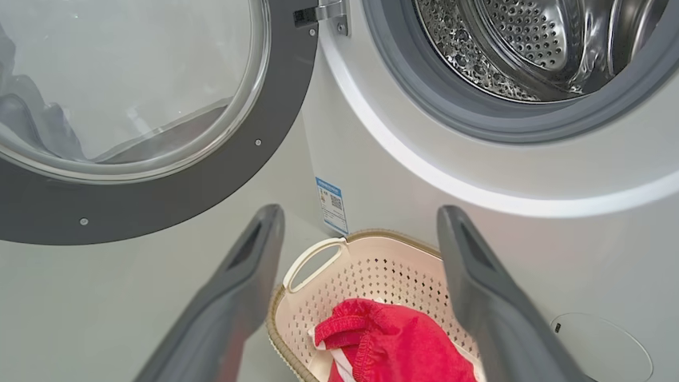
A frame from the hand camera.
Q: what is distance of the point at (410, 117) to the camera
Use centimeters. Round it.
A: 47 centimeters.
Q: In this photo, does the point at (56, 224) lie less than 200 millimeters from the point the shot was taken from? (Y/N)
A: N
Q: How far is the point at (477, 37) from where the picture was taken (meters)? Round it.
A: I'd estimate 0.74 meters.
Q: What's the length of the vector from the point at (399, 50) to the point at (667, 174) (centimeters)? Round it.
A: Roughly 28 centimeters.
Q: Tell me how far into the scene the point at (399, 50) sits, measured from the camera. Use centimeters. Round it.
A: Close to 44 centimeters.
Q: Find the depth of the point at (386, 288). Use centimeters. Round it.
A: Close to 55 centimeters.
